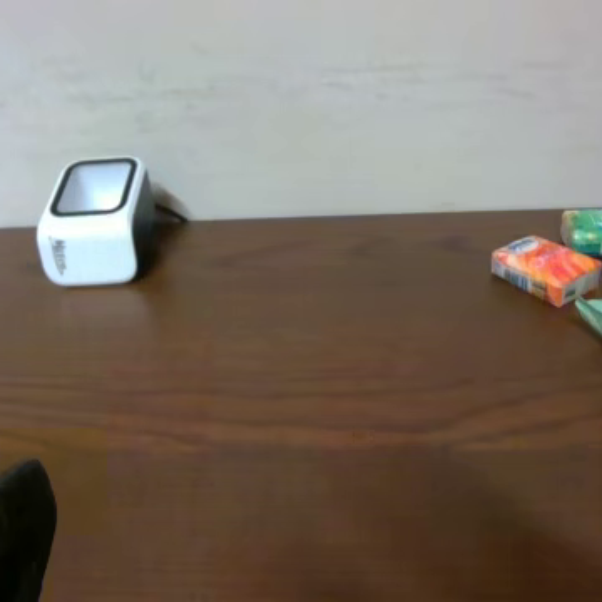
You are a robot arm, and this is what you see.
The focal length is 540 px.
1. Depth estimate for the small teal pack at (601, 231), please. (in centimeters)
47 cm.
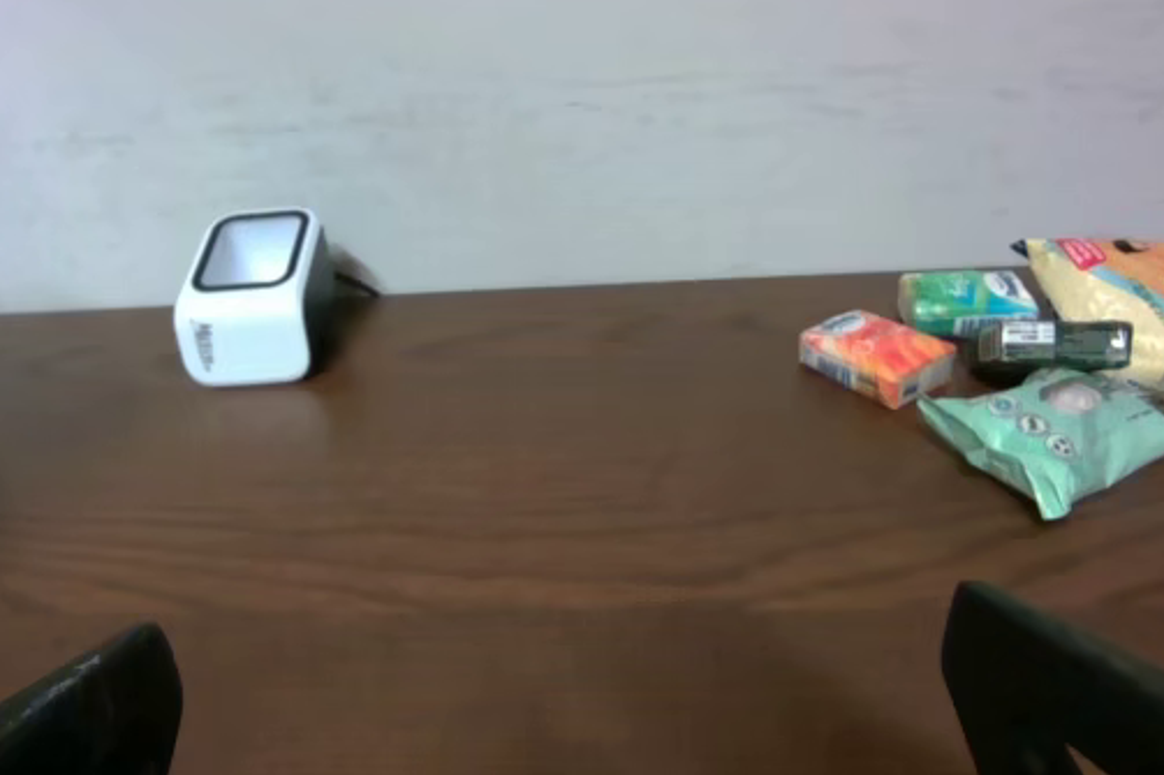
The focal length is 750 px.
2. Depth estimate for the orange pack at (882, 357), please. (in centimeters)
42 cm.
